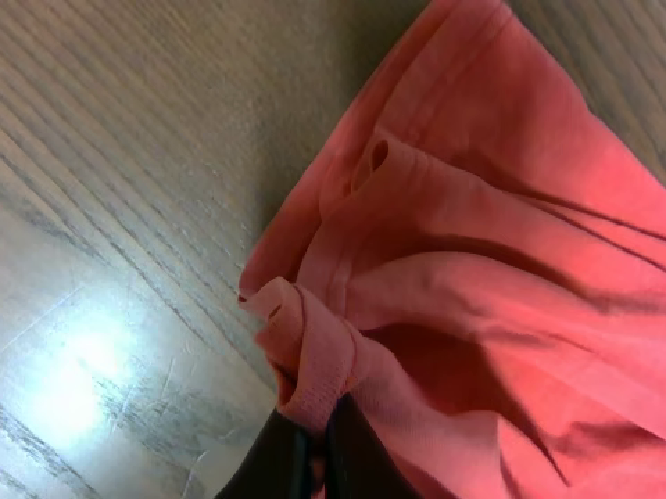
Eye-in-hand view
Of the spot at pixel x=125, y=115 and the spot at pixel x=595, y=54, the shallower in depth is the spot at pixel x=125, y=115.
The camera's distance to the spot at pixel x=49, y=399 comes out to 17 centimeters.
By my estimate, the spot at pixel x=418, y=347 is 18 centimeters from the camera.
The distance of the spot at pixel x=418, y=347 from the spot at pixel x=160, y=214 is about 12 centimeters.
